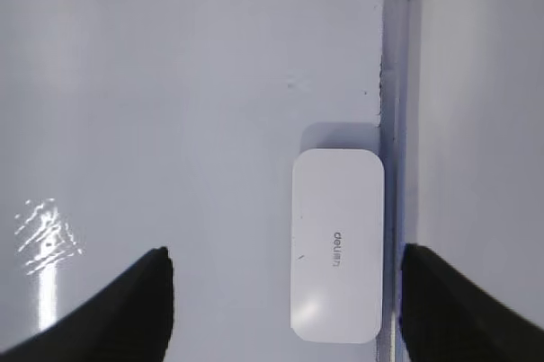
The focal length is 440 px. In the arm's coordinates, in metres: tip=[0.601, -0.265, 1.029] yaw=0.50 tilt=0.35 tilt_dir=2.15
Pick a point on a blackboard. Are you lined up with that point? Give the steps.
Blackboard: at (181, 118)
Going straight down, the gripper lands at: (288, 197)
Gap right in the image: about -0.079 m
Gap up in the image: about 0.057 m
Image right, in the arm's axes = (cos(yaw), sin(yaw)) = (cos(0.50), sin(0.50)) = (0.878, 0.479)
Image up, in the arm's axes = (-sin(yaw), cos(yaw)) = (-0.479, 0.878)
Move = gap right * image right + gap up * image up = -0.079 * (0.878, 0.479) + 0.057 * (-0.479, 0.878) = (-0.097, 0.012) m
New position = tip + move = (0.601, -0.265) + (-0.097, 0.012) = (0.504, -0.253) m
Distance to move = sqrt((-0.097)^2 + 0.012^2) = 0.098 m
Lined up (within 0.02 m)? 0.098 >= 0.02, so no
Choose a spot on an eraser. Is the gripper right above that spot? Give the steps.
Eraser: at (337, 245)
Going straight down, the gripper lands at: (288, 197)
Gap right in the image: about 0.034 m
Gap up in the image: about -0.032 m
Image right, in the arm's axes = (cos(yaw), sin(yaw)) = (cos(0.50), sin(0.50)) = (0.878, 0.479)
Image up, in the arm's axes = (-sin(yaw), cos(yaw)) = (-0.479, 0.878)
Move = gap right * image right + gap up * image up = 0.034 * (0.878, 0.479) + (-0.032) * (-0.479, 0.878) = (0.045, -0.012) m
New position = tip + move = (0.601, -0.265) + (0.045, -0.012) = (0.646, -0.277) m
Distance to move = sqrt(0.045^2 + (-0.012)^2) = 0.047 m
Lined up (within 0.02 m)? 0.047 >= 0.02, so no
